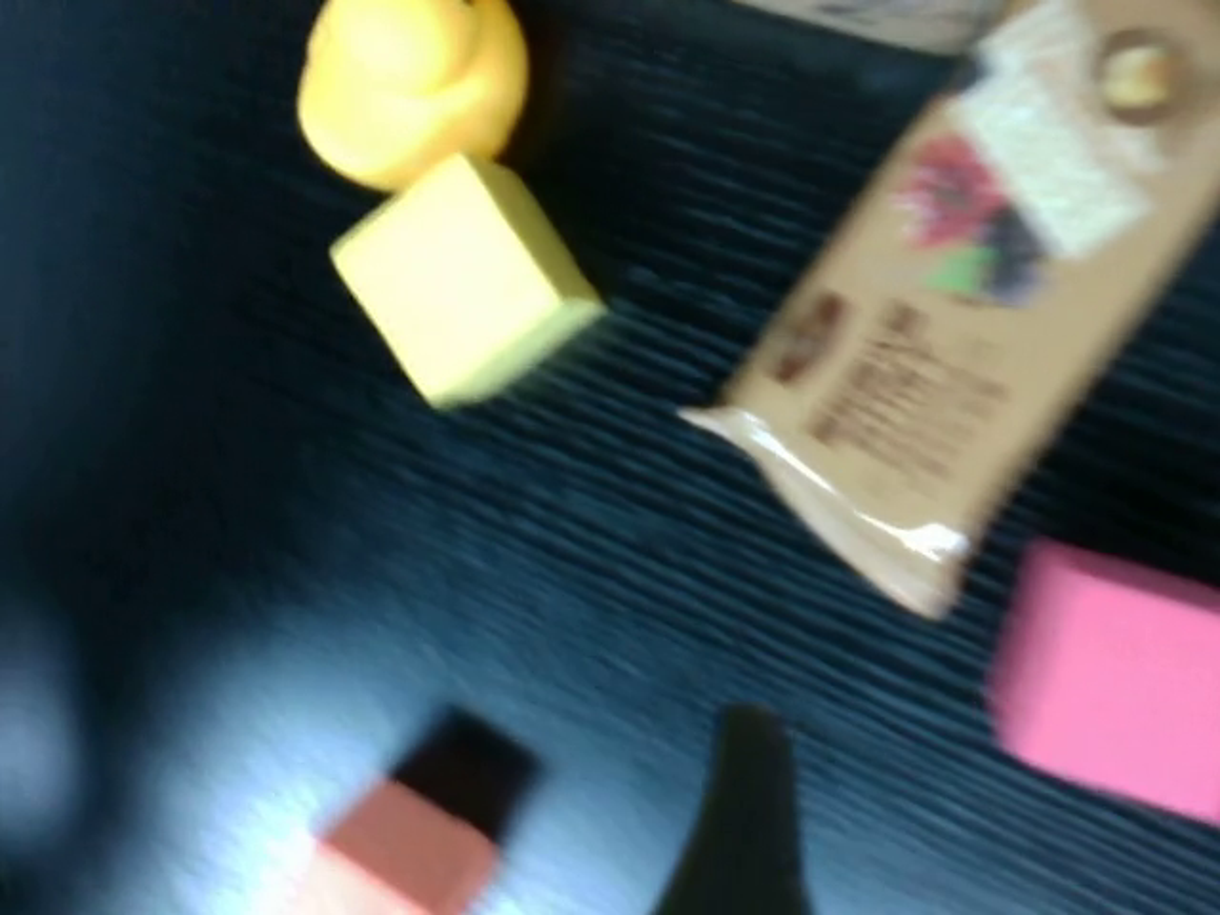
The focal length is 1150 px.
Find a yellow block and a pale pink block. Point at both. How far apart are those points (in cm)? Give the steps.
Yellow block: at (464, 275), depth ≈ 23.1 cm
Pale pink block: at (1108, 668), depth ≈ 21.7 cm
Difference in the image plane ≈ 14.4 cm
Depth difference = 23.1 − 21.7 = 1.4 cm
Straight-line distance = √(difference in the image plane² + depth difference²) = √(14.4² + 1.4²) = 14.5 cm
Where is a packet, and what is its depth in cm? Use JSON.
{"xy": [832, 399], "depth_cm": 23.2}
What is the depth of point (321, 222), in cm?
27.4
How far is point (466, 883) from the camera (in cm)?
26.3
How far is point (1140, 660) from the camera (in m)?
0.215
